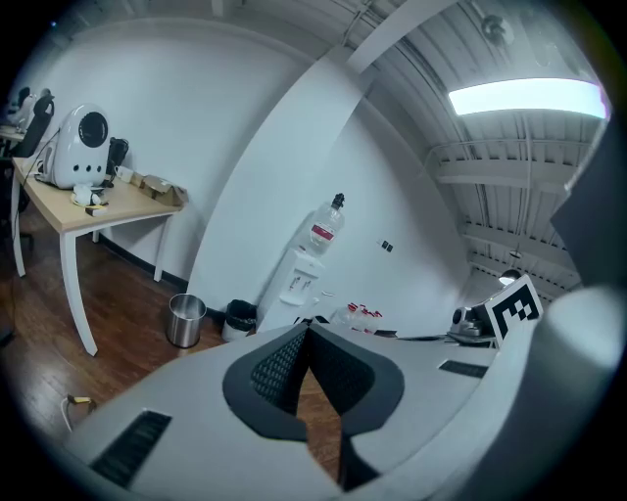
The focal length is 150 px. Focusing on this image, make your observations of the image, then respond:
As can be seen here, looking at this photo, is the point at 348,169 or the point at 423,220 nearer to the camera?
the point at 348,169

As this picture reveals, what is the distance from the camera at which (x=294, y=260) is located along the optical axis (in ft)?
3.826

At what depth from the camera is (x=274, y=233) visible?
108.0 centimetres

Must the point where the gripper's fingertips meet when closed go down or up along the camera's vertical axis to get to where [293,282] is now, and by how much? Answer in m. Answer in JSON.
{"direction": "down", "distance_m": 0.256}

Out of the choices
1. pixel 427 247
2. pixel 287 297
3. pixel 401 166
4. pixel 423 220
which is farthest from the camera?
pixel 427 247

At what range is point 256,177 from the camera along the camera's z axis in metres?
0.931

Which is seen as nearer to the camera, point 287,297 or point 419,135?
point 287,297

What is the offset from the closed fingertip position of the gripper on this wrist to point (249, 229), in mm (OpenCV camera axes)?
(-449, -169, 899)

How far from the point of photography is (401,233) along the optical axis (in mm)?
1901

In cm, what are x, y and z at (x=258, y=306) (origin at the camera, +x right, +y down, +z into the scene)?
(-54.6, 63.8, 141.5)

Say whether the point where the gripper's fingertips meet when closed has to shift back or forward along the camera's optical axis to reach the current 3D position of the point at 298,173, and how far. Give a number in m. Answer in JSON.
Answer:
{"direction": "forward", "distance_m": 0.909}

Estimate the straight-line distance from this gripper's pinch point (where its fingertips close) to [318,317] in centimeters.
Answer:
181.8

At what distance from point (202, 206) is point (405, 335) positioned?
179.77 inches

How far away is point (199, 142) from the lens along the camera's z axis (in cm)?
88.9

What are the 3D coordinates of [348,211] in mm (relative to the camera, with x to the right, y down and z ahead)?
(399, -359, 1516)

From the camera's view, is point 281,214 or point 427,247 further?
point 427,247

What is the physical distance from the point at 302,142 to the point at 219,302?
142.6cm

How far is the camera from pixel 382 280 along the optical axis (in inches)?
78.87

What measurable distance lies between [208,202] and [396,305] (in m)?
3.103

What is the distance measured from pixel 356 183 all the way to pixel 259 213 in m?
1.057

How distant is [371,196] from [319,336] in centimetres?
175.2

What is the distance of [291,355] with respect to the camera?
82 mm

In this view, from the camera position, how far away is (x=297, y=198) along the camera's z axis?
1067 mm

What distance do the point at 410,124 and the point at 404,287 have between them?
251.6cm

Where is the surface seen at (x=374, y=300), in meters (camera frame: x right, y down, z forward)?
(0.977, 0.850, 2.067)

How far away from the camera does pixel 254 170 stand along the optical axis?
91.4 centimetres

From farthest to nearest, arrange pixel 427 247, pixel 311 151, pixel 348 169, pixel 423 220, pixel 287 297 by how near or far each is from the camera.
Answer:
pixel 427 247 > pixel 423 220 > pixel 348 169 > pixel 287 297 > pixel 311 151
